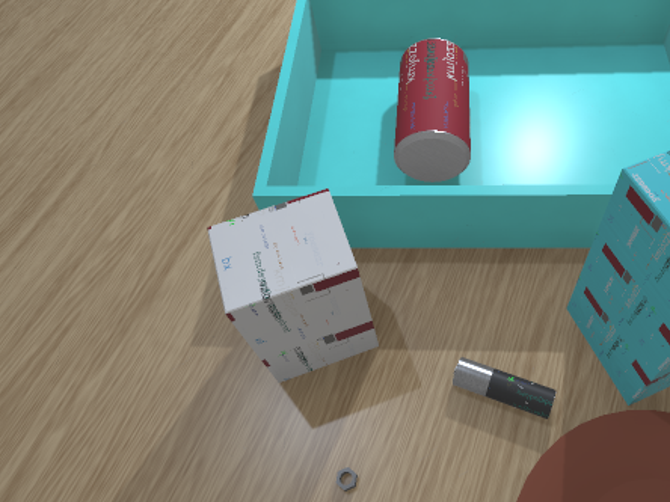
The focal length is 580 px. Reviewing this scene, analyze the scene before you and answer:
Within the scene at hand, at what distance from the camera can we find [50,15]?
74.0 cm

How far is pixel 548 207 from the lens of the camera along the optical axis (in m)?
0.42

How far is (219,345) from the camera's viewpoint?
47.1 cm

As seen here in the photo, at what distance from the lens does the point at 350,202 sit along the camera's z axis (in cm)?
44.0

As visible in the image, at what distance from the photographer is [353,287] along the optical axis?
0.36 metres

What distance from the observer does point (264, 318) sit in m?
0.36

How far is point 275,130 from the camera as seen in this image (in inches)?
18.85

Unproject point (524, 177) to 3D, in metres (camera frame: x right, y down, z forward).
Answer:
(0.170, -0.067, 0.501)

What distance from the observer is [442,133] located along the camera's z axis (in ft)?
1.51

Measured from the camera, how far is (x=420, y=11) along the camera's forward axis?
571 mm

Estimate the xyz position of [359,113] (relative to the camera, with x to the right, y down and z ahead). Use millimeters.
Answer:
(26, -137, 573)
